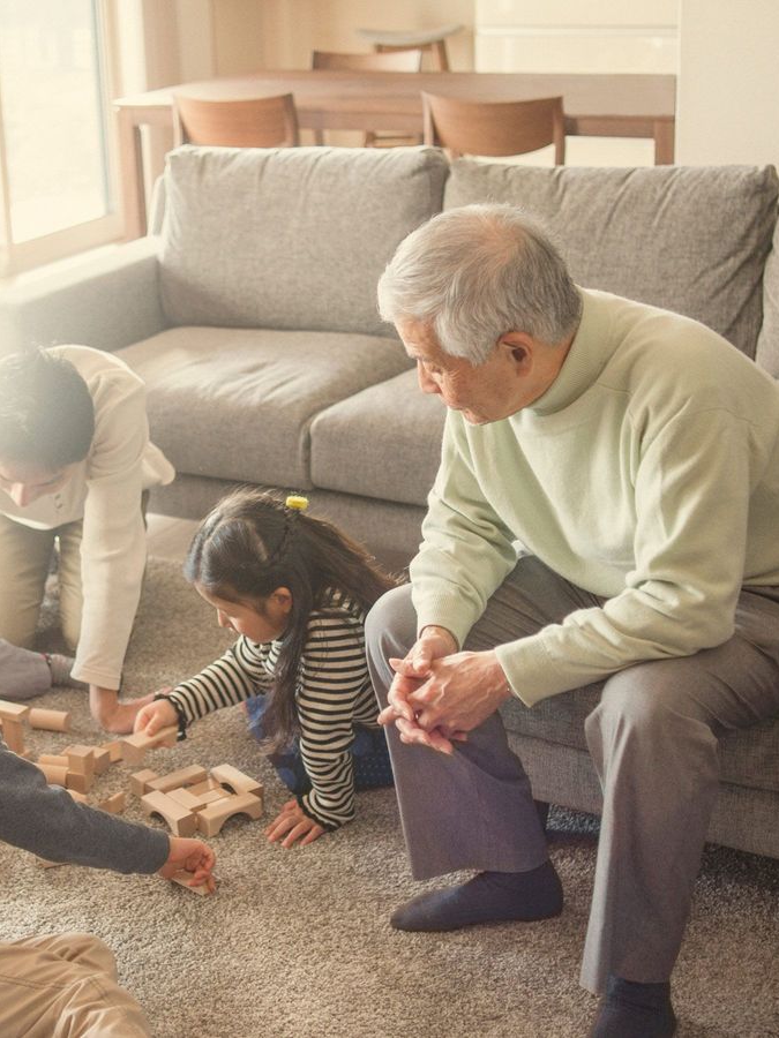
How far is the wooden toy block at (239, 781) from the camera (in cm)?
257.4
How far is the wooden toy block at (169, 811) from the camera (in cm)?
249.4
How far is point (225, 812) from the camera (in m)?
2.490
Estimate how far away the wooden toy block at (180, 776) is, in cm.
260.4
